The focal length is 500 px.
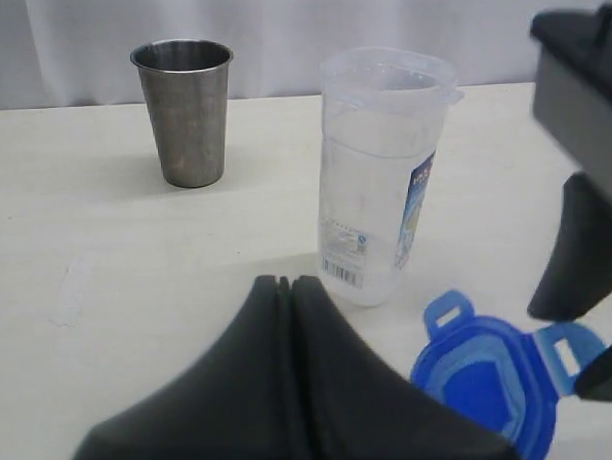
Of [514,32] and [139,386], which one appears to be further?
[514,32]

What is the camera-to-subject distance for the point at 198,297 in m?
0.374

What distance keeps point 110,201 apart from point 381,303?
0.877ft

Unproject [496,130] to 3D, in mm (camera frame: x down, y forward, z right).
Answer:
(-121, 620, 233)

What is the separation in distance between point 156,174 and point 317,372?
468 mm

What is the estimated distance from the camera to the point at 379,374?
77 millimetres

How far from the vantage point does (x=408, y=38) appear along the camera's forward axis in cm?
67.8

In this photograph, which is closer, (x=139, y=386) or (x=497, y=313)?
(x=139, y=386)

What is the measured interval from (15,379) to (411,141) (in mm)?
275

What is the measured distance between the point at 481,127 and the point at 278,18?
287 millimetres

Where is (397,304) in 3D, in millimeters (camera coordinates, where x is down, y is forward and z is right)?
(54, 376, 67)

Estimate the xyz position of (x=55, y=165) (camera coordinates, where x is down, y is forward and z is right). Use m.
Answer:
(-0.066, 0.515, -0.257)

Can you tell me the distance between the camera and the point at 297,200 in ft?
1.579

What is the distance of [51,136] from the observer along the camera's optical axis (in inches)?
22.36

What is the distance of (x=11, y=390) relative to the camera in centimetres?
30.6

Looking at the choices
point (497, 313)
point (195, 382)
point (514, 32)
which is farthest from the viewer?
point (514, 32)

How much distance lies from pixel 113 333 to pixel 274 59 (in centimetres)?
43.5

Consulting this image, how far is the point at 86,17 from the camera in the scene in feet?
1.868

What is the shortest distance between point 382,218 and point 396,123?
0.219 ft

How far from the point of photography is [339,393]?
0.227 feet

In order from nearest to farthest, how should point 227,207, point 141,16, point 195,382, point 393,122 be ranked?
1. point 195,382
2. point 393,122
3. point 227,207
4. point 141,16

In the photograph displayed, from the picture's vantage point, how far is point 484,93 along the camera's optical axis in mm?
718
